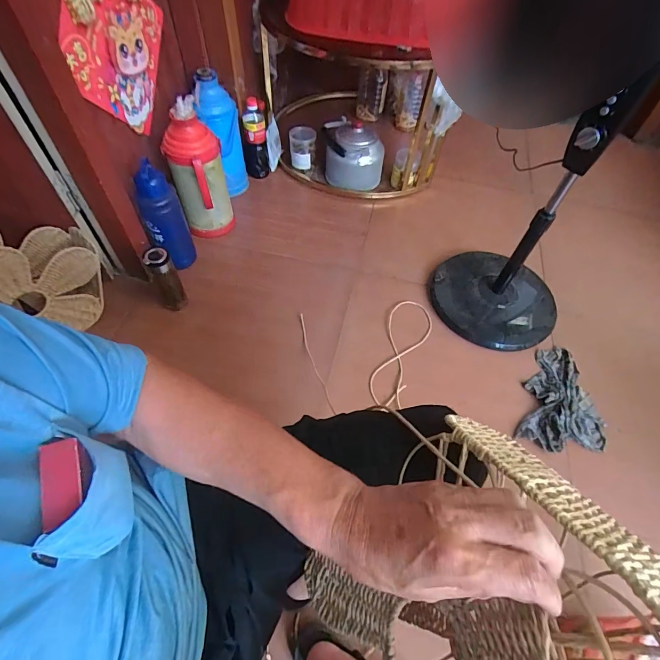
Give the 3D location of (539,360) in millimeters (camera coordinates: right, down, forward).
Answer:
(577, 83, 1036)

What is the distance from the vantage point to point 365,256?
3.942 ft

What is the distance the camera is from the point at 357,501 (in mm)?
296

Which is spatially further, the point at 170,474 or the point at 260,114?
the point at 260,114

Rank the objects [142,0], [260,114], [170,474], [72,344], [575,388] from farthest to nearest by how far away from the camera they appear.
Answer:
[260,114]
[575,388]
[142,0]
[170,474]
[72,344]

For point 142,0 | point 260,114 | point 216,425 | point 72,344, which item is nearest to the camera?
point 72,344

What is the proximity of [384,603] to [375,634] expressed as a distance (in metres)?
0.029

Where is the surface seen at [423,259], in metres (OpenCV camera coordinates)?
(0.325, -0.245, 1.316)

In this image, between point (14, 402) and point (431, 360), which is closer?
point (14, 402)

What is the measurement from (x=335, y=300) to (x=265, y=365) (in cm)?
29.5

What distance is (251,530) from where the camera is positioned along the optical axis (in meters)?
0.392

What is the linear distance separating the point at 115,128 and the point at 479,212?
1.254m

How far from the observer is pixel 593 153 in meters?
0.731

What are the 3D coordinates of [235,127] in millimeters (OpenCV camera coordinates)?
(-293, -626, 1166)

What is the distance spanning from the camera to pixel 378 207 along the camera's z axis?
1.383m

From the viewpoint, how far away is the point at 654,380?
102.9 centimetres

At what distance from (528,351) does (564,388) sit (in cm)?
13.1

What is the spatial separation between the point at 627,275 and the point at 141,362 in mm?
1397

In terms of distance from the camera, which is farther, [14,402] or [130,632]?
[130,632]

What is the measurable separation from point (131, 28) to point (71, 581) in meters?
1.027

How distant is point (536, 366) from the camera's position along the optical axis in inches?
40.32

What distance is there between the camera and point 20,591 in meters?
0.220

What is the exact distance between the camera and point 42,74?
66.7 cm
